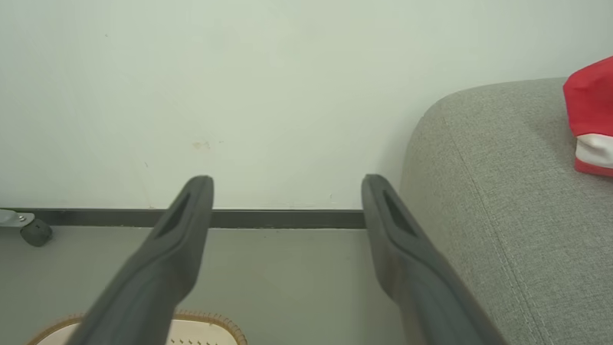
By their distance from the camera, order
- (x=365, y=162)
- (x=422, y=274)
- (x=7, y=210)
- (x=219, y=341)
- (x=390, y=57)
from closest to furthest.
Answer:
(x=422, y=274) < (x=219, y=341) < (x=390, y=57) < (x=365, y=162) < (x=7, y=210)

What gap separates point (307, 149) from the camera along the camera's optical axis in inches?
26.70

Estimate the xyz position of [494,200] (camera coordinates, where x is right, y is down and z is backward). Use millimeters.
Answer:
(162, 24, -325)

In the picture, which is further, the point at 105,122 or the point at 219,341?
the point at 105,122

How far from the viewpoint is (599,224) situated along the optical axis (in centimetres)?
26.3

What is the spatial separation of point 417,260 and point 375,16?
52.2cm

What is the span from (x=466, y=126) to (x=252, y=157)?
393 millimetres

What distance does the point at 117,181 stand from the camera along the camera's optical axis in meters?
0.775

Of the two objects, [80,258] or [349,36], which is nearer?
[349,36]

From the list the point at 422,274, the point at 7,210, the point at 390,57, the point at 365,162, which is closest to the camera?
the point at 422,274

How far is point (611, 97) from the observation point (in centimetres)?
28.7

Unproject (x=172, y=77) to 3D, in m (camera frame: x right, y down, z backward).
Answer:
(-0.227, -0.161, -0.629)

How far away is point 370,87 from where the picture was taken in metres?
0.598

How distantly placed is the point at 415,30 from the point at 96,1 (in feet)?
1.595

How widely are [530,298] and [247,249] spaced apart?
0.580 metres

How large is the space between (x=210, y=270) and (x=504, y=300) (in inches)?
22.46

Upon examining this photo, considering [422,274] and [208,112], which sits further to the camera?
[208,112]

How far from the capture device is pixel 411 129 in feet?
2.071

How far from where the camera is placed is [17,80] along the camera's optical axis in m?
0.666

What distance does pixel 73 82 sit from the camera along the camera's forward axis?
65.6 centimetres

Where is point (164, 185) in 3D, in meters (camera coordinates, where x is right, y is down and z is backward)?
(-0.293, 0.025, -0.765)

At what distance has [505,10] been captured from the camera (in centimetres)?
50.9

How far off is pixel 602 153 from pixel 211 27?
1.691 feet
